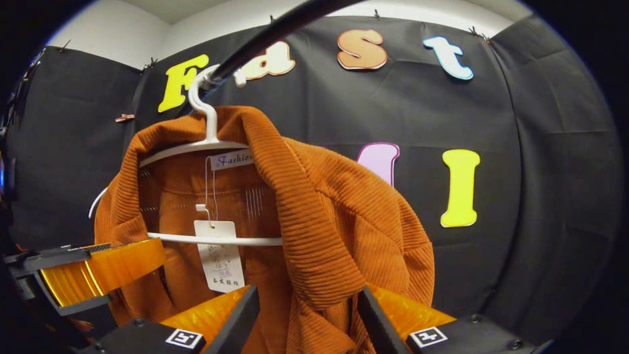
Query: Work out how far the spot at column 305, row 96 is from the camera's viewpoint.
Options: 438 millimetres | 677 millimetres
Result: 677 millimetres
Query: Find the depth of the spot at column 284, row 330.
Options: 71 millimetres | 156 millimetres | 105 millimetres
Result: 156 millimetres
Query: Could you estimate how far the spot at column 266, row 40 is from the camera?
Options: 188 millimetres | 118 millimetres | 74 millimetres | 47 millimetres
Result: 118 millimetres
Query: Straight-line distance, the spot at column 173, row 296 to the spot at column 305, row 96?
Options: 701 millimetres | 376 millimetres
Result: 701 millimetres
